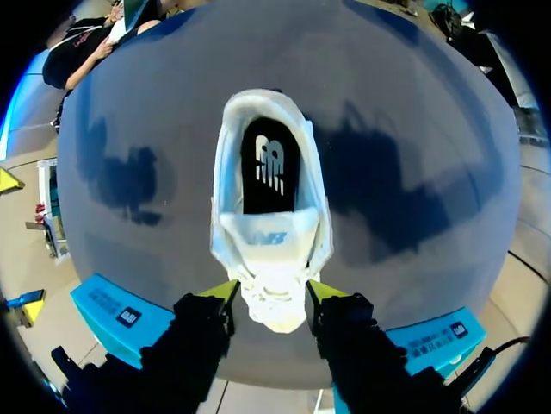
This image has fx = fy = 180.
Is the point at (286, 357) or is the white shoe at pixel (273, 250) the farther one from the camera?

point at (286, 357)

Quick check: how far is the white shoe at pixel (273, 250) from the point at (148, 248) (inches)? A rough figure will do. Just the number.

11

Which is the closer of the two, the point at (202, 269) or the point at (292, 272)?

point at (292, 272)

